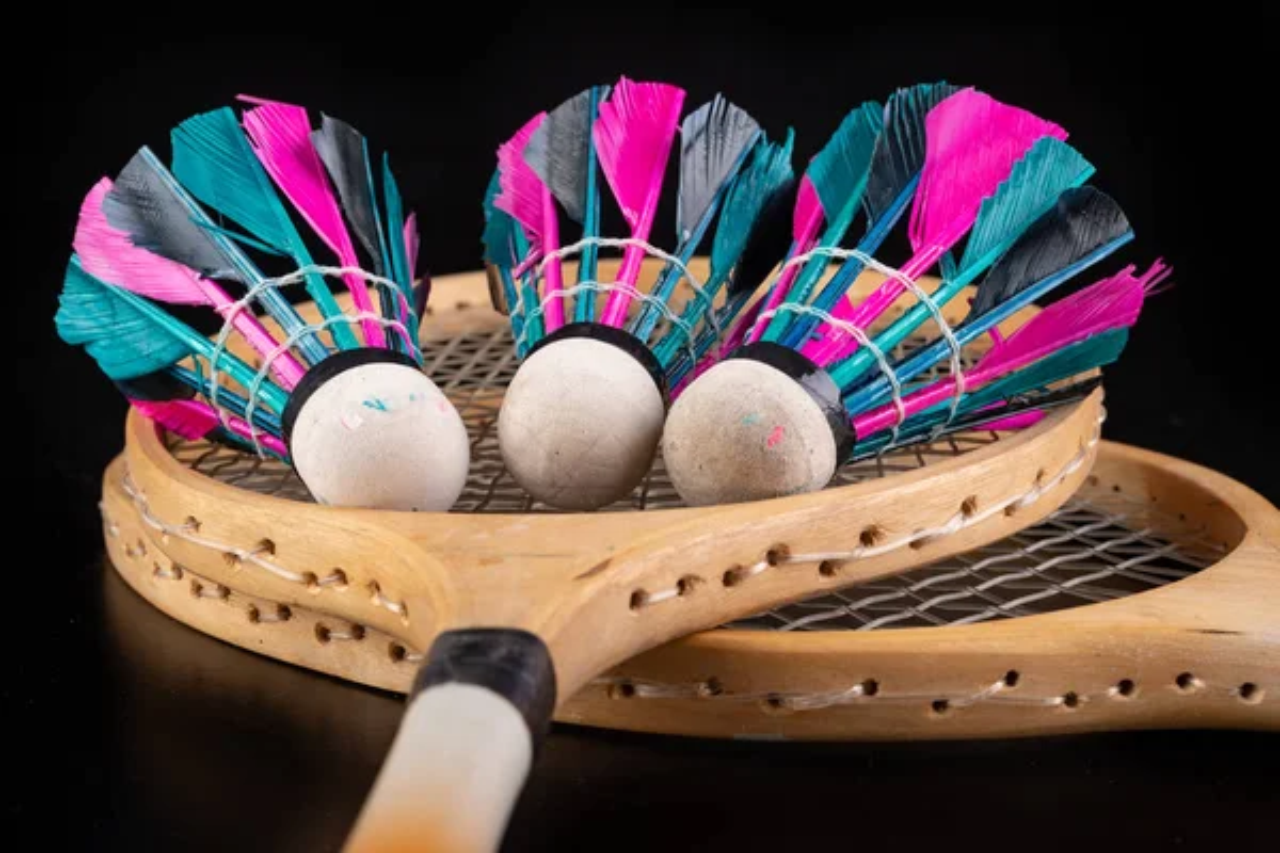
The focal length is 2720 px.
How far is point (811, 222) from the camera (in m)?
0.439
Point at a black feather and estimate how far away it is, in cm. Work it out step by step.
Position in the image: (350, 180)
Endpoints: (327, 116), (382, 274)
Size in the image = sqrt((382 - 327)^2 + (274 - 116)^2) = 167 px
Real size ≈ 2.7 cm
Distance = focal length * real size / size in the image = 2720 * 2.7 / 167 = 44.0 cm
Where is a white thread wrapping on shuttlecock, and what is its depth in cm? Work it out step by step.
Position in the image: (295, 335)
Endpoints: (210, 382), (395, 282)
Size in the image = sqrt((395 - 210)^2 + (382 - 282)^2) = 210 px
Real size ≈ 3.2 cm
Distance = focal length * real size / size in the image = 2720 * 3.2 / 210 = 41.4 cm
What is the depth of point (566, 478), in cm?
40.6
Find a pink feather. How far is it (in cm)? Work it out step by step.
Position in the image: (1037, 340)
Endpoints: (858, 431), (1168, 271)
Size in the image = sqrt((1168 - 858)^2 + (431 - 271)^2) = 349 px
Real size ≈ 5.4 cm
Distance = focal length * real size / size in the image = 2720 * 5.4 / 349 = 42.1 cm
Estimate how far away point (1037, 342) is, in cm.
42.5
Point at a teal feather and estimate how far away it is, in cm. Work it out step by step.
Position in the image: (248, 205)
Endpoints: (190, 118), (344, 348)
Size in the image = sqrt((344 - 190)^2 + (348 - 118)^2) = 277 px
Real size ≈ 4.4 cm
Distance = focal length * real size / size in the image = 2720 * 4.4 / 277 = 43.2 cm
